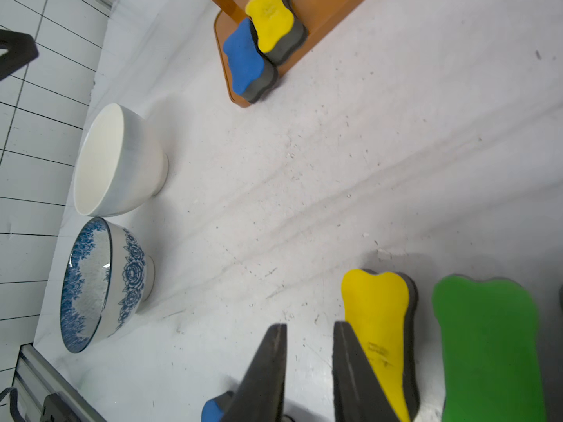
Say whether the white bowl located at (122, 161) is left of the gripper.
yes

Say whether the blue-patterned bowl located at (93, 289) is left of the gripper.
yes

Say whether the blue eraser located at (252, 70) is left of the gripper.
yes

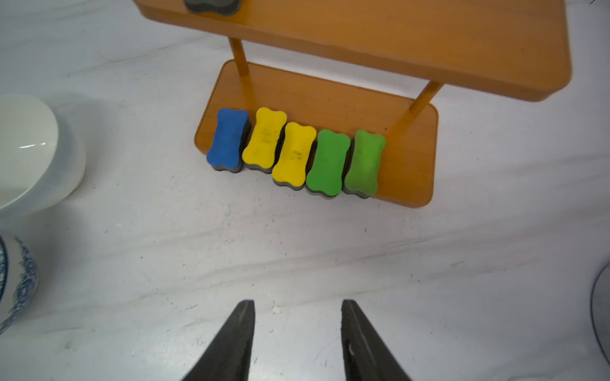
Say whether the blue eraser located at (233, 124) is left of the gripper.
yes

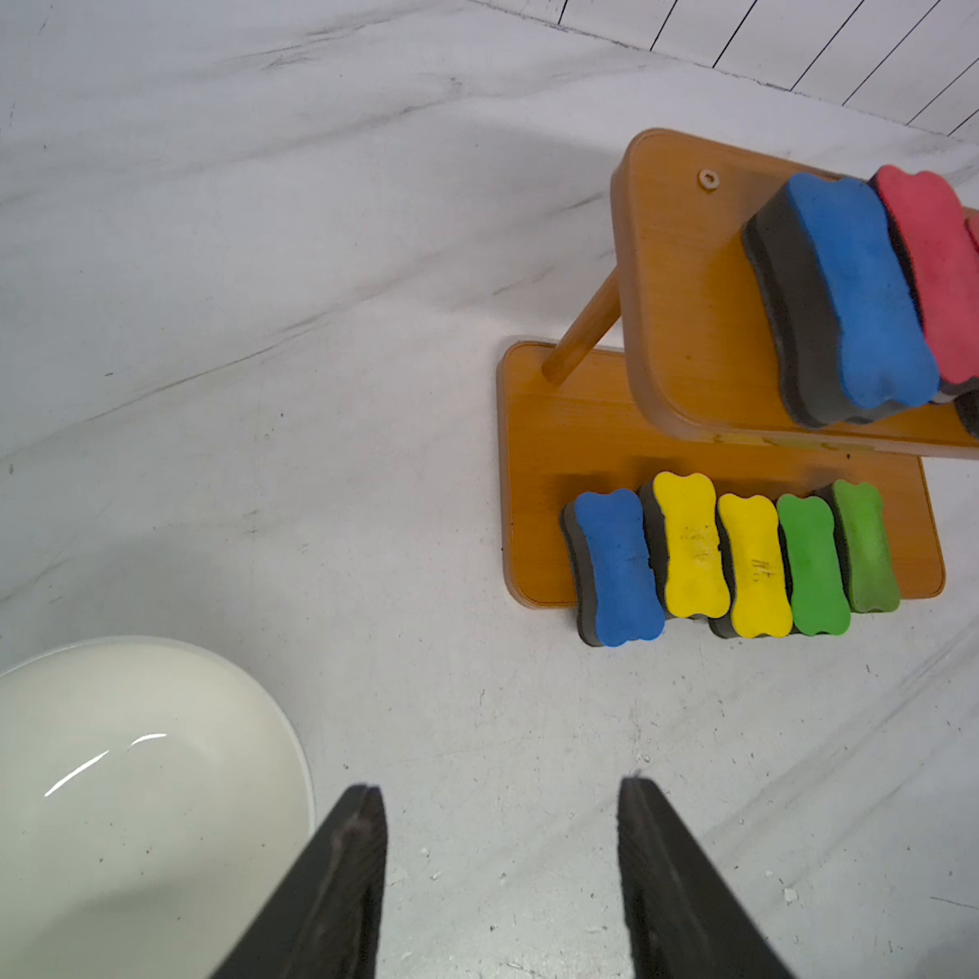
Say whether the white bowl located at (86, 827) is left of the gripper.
yes

